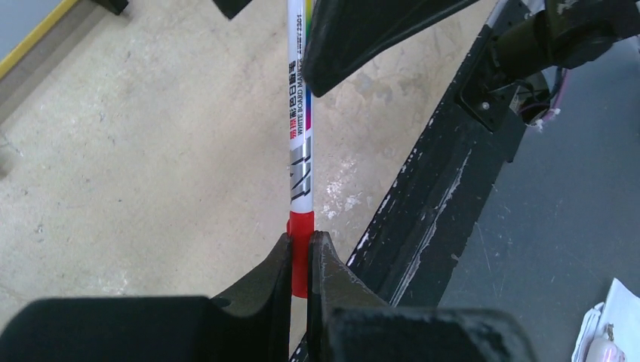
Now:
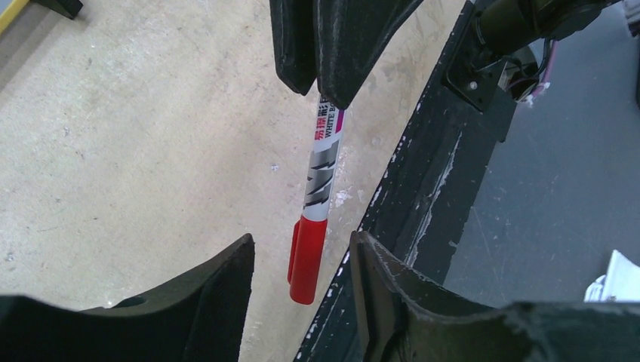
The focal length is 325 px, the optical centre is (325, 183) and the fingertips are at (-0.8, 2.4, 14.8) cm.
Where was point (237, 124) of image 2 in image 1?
[258, 124]
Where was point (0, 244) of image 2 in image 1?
[32, 216]
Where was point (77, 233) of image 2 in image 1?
[102, 213]
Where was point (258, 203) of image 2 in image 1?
[272, 200]
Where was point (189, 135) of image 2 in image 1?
[212, 130]
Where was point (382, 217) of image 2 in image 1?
[388, 224]
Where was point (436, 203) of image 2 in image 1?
[441, 215]
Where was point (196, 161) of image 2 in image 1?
[217, 155]
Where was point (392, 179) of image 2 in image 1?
[401, 189]
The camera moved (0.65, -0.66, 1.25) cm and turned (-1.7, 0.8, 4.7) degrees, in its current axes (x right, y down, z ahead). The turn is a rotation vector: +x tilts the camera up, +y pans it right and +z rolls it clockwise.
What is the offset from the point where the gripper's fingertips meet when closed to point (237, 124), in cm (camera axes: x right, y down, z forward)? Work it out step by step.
In image 1: (258, 124)
Lens distortion: small
Corrected for the turn = (258, 124) rotated by (1.7, -0.8, -4.7) degrees = (248, 120)
Shift in x = 248 - 237 = 11 px
Pixels from centre = 248 - 325 = -77 px
Depth = (focal length · move right - pixels from centre · move ahead) / shift = (325 · 0.65 - (-77) · 1.25) / 11 = (211.25 - (-96.25)) / 11 = 307.5 / 11 = 28.0 cm
Right of the camera = (x - centre x) · depth / focal length = (237 - 325) · 28.0 / 325 = -7.6 cm
Down from the camera = (y - centre y) · depth / focal length = (124 - 183) · 28.0 / 325 = -5.1 cm
From the fingertips = (right, down, depth) - fingertips = (-7.6, -5.1, 28.0) - (-0.8, 2.4, 14.8) = (-6.8, -7.5, 13.2) cm
Between the fingers? no
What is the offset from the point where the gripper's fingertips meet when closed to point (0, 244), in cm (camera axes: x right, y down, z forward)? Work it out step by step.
In image 1: (32, 216)
Lens distortion: small
Corrected for the turn = (32, 216) rotated by (1.7, -0.8, -4.7) degrees = (28, 231)
Shift in x = 28 - 0 = 28 px
Pixels from centre = 28 - 325 = -297 px
Depth = (focal length · move right - pixels from centre · move ahead) / shift = (325 · 0.65 - (-297) · 1.25) / 28 = (211.25 - (-371.25)) / 28 = 582.5 / 28 = 20.8 cm
Right of the camera ≈ -21.0 cm
Down from the camera ≈ 3.9 cm
From the fingertips = (right, down, depth) - fingertips = (-21.0, 3.9, 20.8) - (-0.8, 2.4, 14.8) = (-20.2, 1.5, 6.0) cm
Between the fingers? no
